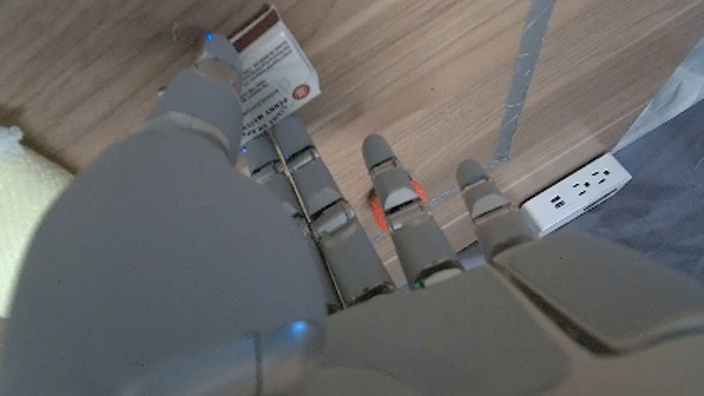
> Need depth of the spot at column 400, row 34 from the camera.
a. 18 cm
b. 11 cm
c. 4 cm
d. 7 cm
a. 18 cm
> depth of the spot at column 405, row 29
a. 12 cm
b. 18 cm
b. 18 cm
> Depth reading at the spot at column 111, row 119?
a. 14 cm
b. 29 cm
a. 14 cm
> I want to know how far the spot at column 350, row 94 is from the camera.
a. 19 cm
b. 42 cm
a. 19 cm
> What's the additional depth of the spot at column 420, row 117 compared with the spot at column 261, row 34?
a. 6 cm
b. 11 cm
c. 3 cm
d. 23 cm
b. 11 cm
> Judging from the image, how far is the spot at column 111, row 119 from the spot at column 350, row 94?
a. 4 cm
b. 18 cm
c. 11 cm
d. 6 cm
c. 11 cm
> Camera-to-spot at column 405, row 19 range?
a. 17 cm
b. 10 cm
a. 17 cm
